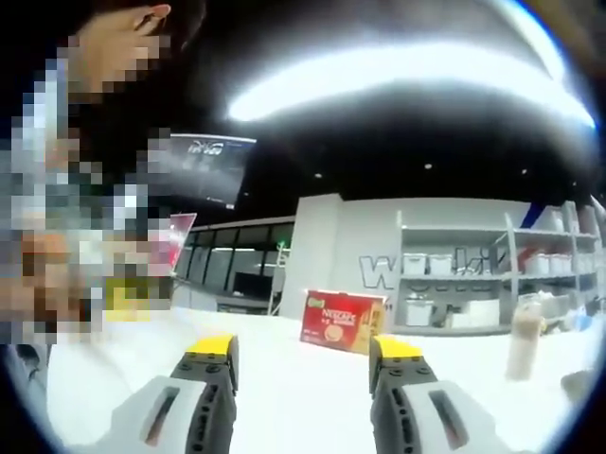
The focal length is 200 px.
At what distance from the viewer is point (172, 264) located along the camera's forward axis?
620mm

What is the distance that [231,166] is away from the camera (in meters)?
0.747

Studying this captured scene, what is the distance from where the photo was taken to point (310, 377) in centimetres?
29.1

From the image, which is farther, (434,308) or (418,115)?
(434,308)

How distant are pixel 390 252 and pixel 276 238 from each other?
7.493 ft

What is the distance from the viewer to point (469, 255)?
1.981 meters

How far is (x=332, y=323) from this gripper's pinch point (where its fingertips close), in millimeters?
457

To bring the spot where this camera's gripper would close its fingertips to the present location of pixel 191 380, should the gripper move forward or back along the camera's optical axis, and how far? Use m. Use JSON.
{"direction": "back", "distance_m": 0.073}

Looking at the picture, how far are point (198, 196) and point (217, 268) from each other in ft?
13.865

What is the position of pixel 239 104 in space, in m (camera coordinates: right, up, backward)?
(-0.621, 1.351, -1.501)

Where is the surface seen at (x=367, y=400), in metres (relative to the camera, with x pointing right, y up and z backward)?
(0.091, -0.222, -0.208)

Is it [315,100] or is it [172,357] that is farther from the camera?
[315,100]

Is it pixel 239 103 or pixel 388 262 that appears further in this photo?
pixel 388 262

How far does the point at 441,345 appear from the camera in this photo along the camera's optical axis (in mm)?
562

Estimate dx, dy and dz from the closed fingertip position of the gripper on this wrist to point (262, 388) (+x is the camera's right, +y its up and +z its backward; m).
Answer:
(-0.068, -0.146, -0.094)

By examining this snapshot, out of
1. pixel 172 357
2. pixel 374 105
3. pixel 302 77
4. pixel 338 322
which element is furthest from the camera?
pixel 374 105

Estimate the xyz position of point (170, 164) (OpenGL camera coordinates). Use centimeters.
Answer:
(-59.9, 36.4, -70.2)

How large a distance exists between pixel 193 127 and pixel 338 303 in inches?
102.89

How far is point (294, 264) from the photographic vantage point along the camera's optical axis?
9.635 feet

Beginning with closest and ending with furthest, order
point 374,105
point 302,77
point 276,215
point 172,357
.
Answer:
point 172,357 → point 302,77 → point 374,105 → point 276,215

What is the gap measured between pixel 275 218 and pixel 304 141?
227.4cm

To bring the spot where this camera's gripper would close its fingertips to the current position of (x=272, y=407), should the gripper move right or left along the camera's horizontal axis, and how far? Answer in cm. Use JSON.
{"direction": "left", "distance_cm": 4.8}

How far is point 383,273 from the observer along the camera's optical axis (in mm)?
2526

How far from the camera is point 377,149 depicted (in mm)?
2031

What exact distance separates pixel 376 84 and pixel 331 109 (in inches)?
20.66

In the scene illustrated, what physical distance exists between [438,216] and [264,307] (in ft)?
9.243

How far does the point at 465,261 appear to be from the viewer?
199.1cm
